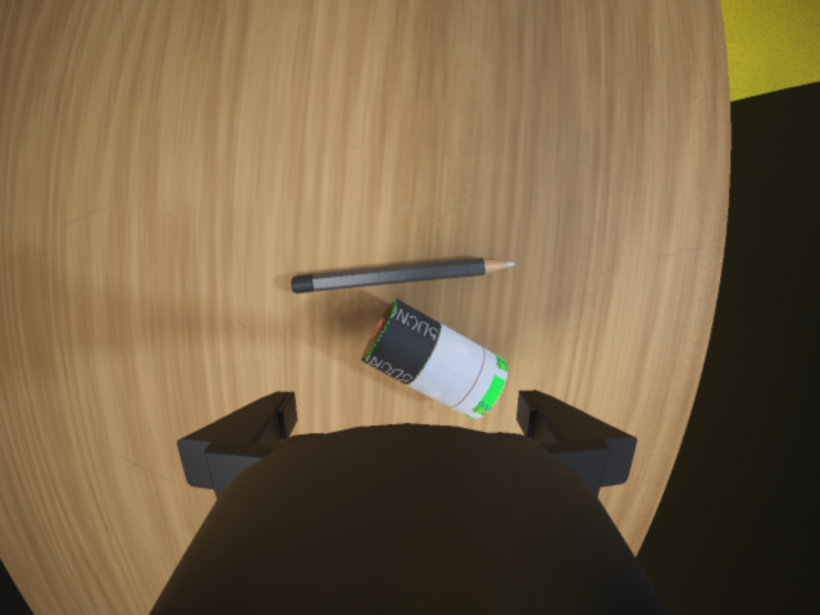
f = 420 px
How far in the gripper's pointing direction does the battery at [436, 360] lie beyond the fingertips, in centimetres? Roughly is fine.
About 4 cm
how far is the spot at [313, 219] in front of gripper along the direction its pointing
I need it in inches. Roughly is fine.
About 3 in
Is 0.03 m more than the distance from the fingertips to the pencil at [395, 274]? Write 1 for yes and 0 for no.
0
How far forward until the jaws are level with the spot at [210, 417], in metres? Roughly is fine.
About 0.07 m
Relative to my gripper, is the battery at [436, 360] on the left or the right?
Right
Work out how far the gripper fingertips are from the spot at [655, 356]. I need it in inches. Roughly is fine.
About 7 in
